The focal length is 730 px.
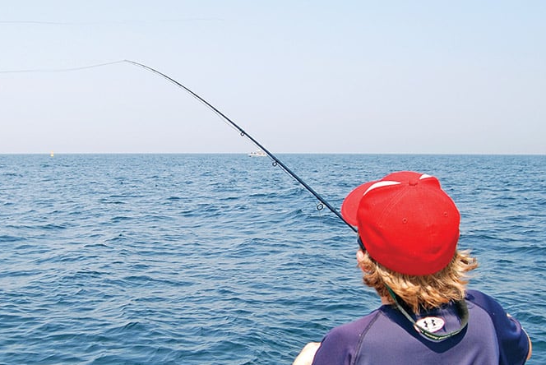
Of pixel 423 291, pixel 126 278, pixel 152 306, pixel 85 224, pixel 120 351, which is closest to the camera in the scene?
pixel 423 291

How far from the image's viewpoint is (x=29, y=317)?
9358 millimetres

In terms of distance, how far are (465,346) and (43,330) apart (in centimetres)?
802

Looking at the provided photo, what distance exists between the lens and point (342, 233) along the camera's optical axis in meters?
18.0

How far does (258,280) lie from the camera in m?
11.8

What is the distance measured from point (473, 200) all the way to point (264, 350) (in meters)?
20.8

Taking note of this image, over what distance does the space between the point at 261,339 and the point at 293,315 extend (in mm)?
1162

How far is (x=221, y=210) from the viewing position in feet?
77.6

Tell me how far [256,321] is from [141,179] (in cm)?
3974

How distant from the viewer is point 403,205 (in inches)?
63.1

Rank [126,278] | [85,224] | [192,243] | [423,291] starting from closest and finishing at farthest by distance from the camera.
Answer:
1. [423,291]
2. [126,278]
3. [192,243]
4. [85,224]

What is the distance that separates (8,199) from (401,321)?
1142 inches

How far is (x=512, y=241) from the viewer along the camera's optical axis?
15.8 metres

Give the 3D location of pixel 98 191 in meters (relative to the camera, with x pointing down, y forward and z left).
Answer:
(0.42, 34.95, 8.49)

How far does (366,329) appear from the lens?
5.02 ft

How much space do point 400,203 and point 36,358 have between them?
6.94 meters

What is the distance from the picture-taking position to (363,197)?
168 centimetres

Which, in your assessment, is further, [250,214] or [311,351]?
[250,214]

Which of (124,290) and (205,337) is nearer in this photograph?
(205,337)

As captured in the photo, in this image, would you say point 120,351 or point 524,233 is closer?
point 120,351

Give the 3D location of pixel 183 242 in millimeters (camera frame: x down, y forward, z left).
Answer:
(1342, 15971, 1977)

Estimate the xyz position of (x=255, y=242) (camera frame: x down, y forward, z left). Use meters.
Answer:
(1.34, 15.97, 0.39)

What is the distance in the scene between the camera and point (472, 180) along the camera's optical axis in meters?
45.6
